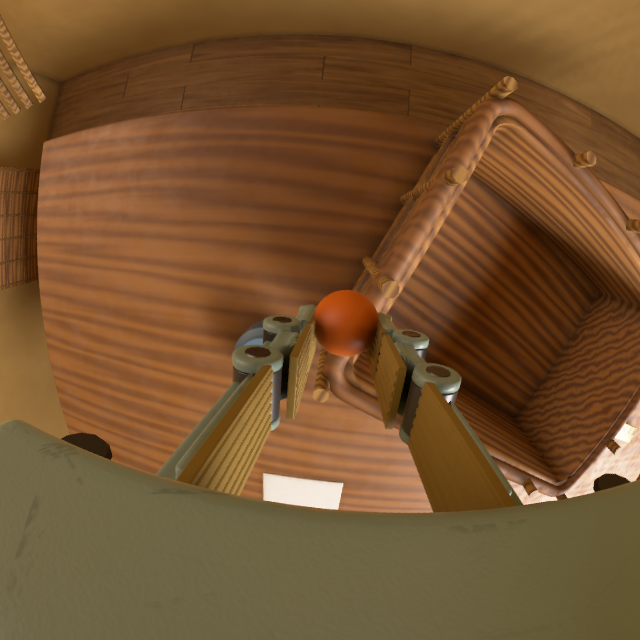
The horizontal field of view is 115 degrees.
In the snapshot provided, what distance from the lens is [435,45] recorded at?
944 millimetres

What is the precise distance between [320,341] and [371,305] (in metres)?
0.04

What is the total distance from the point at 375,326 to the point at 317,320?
3.5cm

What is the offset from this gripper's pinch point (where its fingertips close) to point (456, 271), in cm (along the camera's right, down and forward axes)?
(21.0, -9.4, 28.8)

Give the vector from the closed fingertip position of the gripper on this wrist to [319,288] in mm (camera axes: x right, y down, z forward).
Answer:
(-16, -67, 328)

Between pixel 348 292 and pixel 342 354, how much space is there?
1.48 inches

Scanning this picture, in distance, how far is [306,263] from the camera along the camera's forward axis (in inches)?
20.34

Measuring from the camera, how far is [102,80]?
1069 mm

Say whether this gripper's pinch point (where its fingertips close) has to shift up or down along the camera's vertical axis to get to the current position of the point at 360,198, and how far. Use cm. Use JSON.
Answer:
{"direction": "up", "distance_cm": 20.9}

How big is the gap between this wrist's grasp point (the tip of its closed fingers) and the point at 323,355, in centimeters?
17.7

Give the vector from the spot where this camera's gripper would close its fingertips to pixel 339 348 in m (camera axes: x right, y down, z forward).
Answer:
(-0.003, 0.002, -0.013)

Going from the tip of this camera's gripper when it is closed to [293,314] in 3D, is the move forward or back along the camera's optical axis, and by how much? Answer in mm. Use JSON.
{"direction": "forward", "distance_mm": 343}

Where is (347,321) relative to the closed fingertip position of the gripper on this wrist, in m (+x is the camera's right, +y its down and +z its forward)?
(0.001, -0.014, -0.020)

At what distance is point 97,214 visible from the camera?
51.1 centimetres

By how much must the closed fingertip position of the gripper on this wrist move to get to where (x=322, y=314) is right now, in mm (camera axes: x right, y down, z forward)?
(-13, -18, -13)

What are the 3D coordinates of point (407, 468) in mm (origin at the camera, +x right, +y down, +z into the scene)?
(190, 322, 620)

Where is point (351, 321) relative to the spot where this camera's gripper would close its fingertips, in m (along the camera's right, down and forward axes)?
(0.003, -0.014, -0.020)

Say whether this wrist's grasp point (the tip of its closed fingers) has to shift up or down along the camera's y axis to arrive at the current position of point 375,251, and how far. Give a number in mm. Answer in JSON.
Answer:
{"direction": "up", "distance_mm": 126}

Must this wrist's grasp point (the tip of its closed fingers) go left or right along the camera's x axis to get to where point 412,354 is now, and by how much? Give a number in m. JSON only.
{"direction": "right", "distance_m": 0.030}

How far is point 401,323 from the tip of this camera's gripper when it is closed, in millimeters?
340
